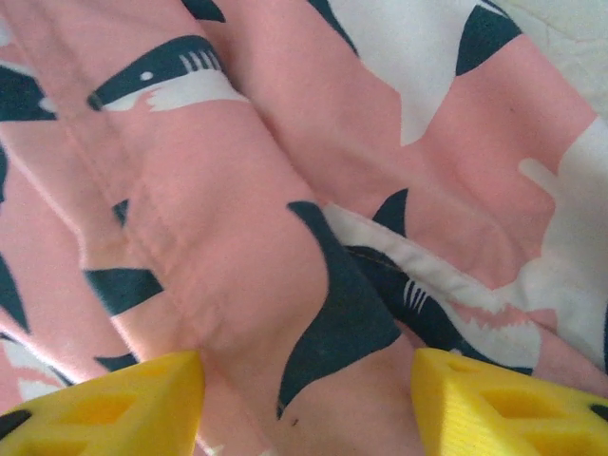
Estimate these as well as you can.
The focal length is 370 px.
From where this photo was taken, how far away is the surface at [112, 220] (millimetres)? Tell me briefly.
From where the picture was taken, the surface at [112, 220] is about 92 millimetres away.
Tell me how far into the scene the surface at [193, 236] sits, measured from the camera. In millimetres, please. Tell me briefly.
The range from the camera to the surface at [193, 236] is 92 millimetres.
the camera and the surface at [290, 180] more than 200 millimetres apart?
No
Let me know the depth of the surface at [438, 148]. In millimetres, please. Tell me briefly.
From where the picture was taken, the surface at [438, 148] is about 113 millimetres away.
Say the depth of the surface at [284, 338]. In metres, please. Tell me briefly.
The estimated depth of the surface at [284, 338] from the camera is 0.093 metres.
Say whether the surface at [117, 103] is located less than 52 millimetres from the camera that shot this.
No
